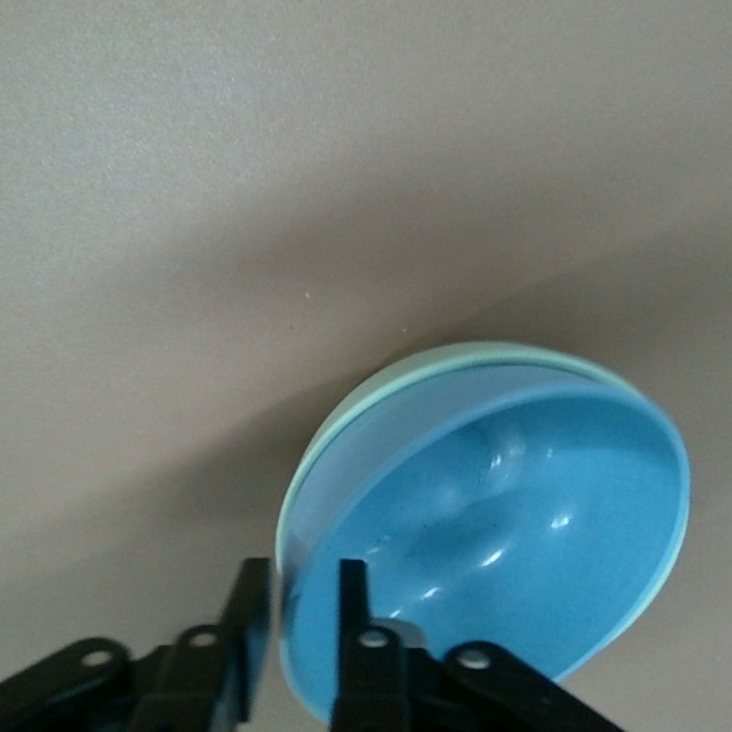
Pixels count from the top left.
Forward distance along the approach axis, fingertips to the green bowl at (349,418) in meters? Roughly is fine. Reply in plain English.
0.03 metres along the approach axis.
The green bowl at (349,418): left or right of the hand? Reply in plain English.
Right, I think.
What is the fingertip distance to the blue bowl at (520,528) in meters? Roughly is fine. Reply in plain English.
About 0.10 metres straight-line.
